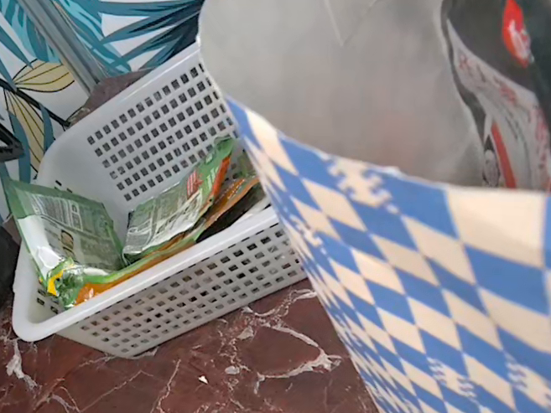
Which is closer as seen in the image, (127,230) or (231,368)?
(231,368)

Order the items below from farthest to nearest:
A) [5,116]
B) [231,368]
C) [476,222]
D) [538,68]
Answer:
1. [5,116]
2. [231,368]
3. [538,68]
4. [476,222]

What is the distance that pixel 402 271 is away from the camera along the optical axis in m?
0.12

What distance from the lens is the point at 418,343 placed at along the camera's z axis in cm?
14.4

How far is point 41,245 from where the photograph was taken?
1.513 ft

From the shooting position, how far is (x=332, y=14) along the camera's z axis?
0.679ft

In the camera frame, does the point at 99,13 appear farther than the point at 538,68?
Yes

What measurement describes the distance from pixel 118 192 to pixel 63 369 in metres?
0.19

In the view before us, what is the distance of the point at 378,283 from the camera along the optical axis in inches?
5.31

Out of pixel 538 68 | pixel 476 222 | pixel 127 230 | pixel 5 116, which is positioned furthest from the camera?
pixel 5 116

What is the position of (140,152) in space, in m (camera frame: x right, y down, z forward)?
(-0.146, -0.051, 0.599)

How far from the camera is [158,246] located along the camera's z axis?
0.51 metres

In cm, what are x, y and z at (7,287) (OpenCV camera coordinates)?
(-32.4, 8.9, 63.1)

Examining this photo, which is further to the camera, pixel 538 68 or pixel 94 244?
pixel 94 244

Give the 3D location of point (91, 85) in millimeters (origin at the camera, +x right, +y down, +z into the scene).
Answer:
(-315, -188, 960)

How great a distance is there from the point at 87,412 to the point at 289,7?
0.40 metres

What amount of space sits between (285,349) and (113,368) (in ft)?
0.56

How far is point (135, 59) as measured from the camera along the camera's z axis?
904 millimetres

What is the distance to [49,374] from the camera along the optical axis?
52.0 centimetres

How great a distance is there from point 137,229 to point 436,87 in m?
0.38

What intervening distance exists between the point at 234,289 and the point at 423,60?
23.8cm

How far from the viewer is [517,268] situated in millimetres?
88

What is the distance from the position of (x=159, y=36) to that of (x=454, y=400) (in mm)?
776
